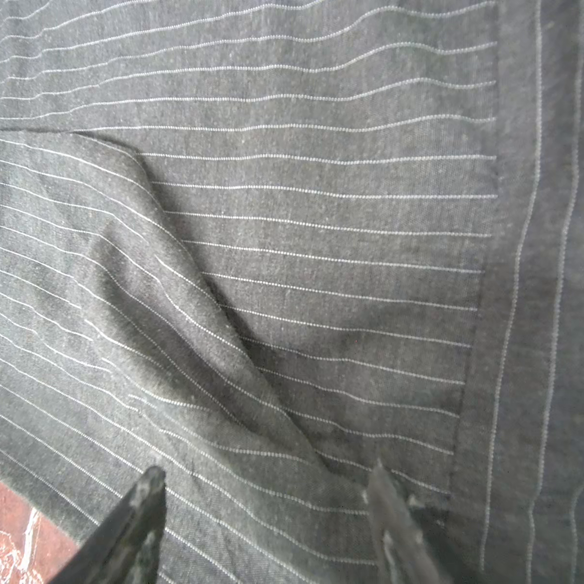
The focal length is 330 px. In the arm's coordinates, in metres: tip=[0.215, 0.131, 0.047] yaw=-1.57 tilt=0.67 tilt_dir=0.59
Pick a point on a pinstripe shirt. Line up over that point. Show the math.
Pinstripe shirt: at (257, 246)
Going straight down, the gripper lands at: (290, 447)
Gap right in the picture ≈ -0.015 m
Gap up in the picture ≈ 0.071 m
Picture right, in the arm's axes = (cos(yaw), sin(yaw)) = (cos(-1.57), sin(-1.57)) = (0.001, -1.000)
Picture up, in the arm's axes = (-sin(yaw), cos(yaw)) = (1.000, 0.001)
Move = gap right * picture right + gap up * picture up = -0.015 * (0.001, -1.000) + 0.071 * (1.000, 0.001) = (0.071, 0.015) m
Target = tip + move = (0.215, 0.131) + (0.071, 0.015) = (0.286, 0.146) m
Distance to move = sqrt(0.071^2 + 0.015^2) = 0.073 m
Lined up to begin with (within 0.02 m)? 0.073 >= 0.02, so no
